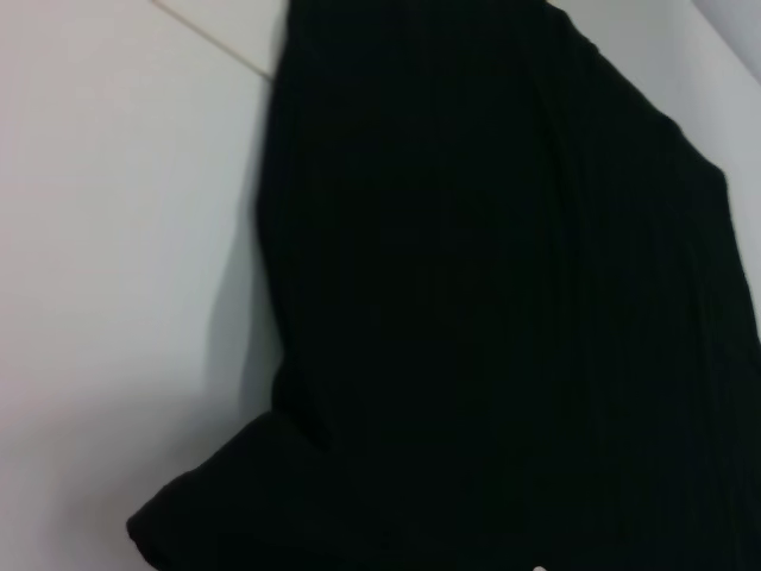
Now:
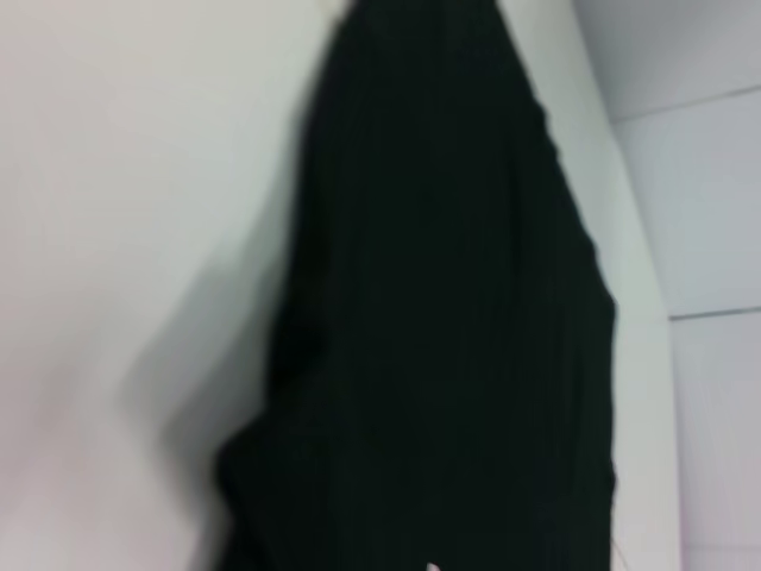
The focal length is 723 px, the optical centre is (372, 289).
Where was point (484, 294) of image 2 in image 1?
[534, 256]
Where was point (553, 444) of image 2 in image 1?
[674, 366]
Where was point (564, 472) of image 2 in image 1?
[698, 388]
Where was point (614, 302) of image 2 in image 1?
[720, 170]
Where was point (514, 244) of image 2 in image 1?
[559, 183]
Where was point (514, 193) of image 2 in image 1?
[543, 129]
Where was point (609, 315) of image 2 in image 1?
[714, 190]
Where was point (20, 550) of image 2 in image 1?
out of view
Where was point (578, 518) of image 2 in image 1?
[732, 426]
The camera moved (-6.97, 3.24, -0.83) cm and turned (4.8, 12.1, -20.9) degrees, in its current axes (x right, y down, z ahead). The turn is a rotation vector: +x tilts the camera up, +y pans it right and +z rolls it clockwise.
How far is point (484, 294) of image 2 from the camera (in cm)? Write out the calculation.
Match in image 1: (534, 256)
Lens distortion: small
Corrected for the turn = (534, 256) rotated by (-4.8, -12.1, 20.9) degrees = (372, 347)
Parallax in x = 372 - 484 = -112 px
Pixels from centre = 372 - 372 = 0 px
Depth = (focal length * move right - pixels from centre * move ahead) / parallax = (723 * (-6.97) - 0 * (-0.83)) / (-112) = (-5039.31 - 0) / (-112) = -5039.31 / (-112) = 45.0 cm
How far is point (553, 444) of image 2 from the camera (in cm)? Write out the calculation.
Match in image 1: (674, 366)
Lens distortion: small
Corrected for the turn = (674, 366) rotated by (-4.8, -12.1, 20.9) degrees = (459, 493)
Parallax in x = 459 - 553 = -94 px
Pixels from centre = 459 - 372 = 87 px
Depth = (focal length * move right - pixels from centre * move ahead) / parallax = (723 * (-6.97) - 87 * (-0.83)) / (-94) = (-5039.31 - (-72.21)) / (-94) = -4967.1 / (-94) = 52.8 cm
